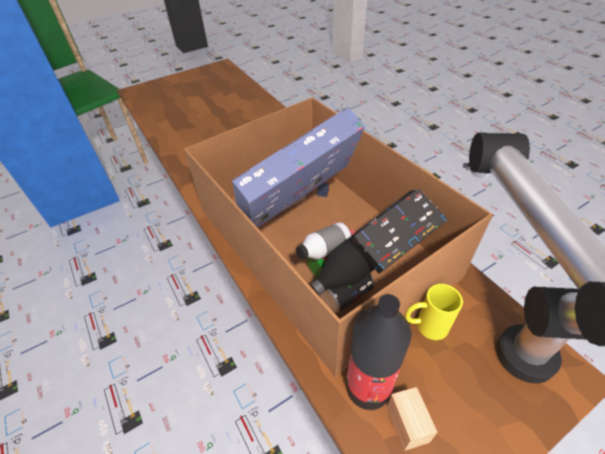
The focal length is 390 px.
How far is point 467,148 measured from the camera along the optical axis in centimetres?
233.1

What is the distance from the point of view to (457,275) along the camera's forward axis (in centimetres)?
88.4

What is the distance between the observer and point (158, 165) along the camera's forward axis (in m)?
2.310

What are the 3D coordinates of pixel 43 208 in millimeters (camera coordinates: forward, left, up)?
(1893, 1275, 91)

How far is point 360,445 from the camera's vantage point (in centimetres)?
69.4

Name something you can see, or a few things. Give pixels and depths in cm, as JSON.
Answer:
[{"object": "box", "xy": [398, 231], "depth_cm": 76.2}, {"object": "block", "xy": [411, 418], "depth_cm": 66.4}, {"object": "bottle", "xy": [322, 241], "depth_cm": 82.7}]

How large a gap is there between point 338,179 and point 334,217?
6.29 inches

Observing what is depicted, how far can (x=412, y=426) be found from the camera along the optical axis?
655 mm

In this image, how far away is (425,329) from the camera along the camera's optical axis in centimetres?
81.7

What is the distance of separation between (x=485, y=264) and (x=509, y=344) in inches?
41.21

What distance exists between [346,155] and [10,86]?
145.4 cm

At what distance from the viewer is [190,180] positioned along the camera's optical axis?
1.215 metres

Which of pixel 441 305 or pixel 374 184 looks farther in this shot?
pixel 374 184

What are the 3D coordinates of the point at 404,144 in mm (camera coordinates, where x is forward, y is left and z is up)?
(2377, -627, 510)

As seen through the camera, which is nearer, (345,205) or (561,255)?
(561,255)

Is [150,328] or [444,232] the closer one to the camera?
[444,232]

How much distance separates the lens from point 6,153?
165.9cm

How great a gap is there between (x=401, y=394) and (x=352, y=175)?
0.620 metres
